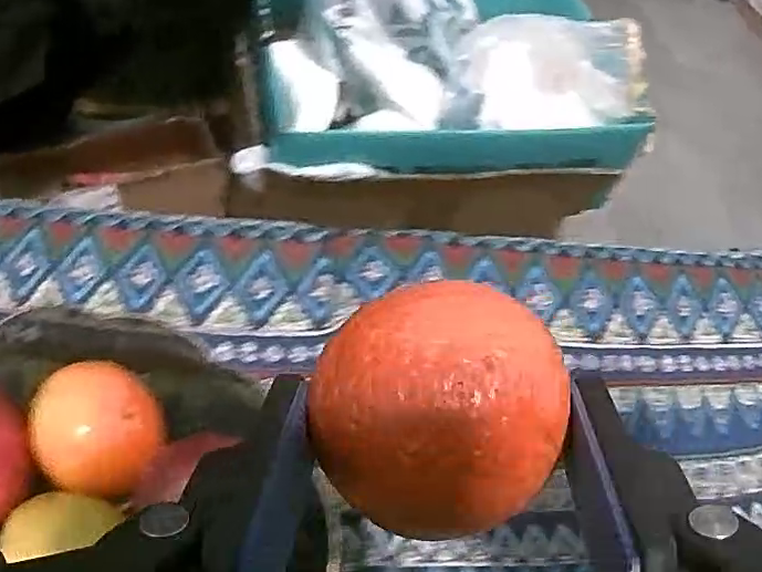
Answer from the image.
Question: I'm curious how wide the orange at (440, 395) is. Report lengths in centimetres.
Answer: About 4.1 centimetres.

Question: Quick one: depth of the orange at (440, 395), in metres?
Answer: About 0.098 metres.

